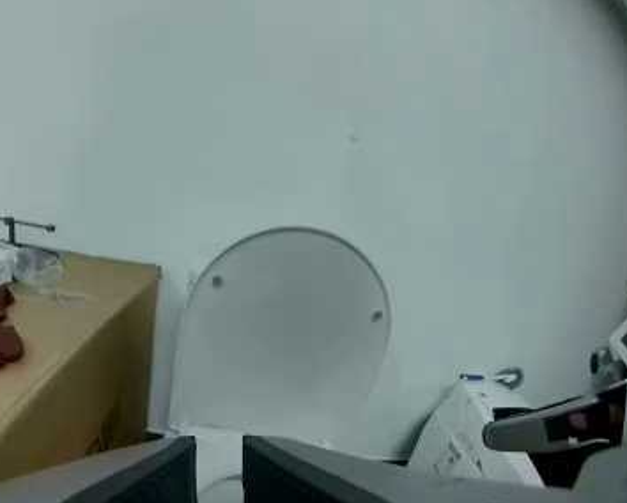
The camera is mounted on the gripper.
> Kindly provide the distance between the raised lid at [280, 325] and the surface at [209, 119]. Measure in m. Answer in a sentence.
Taking depth into account, the raised lid at [280, 325] and the surface at [209, 119] are 0.467 m apart.
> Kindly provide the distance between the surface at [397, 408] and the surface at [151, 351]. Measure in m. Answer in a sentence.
Taking depth into account, the surface at [397, 408] and the surface at [151, 351] are 0.820 m apart.
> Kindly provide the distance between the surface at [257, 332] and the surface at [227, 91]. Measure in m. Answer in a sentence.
Taking depth into account, the surface at [257, 332] and the surface at [227, 91] are 0.520 m apart.
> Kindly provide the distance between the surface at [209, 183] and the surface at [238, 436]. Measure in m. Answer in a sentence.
Taking depth into account, the surface at [209, 183] and the surface at [238, 436] are 0.537 m apart.
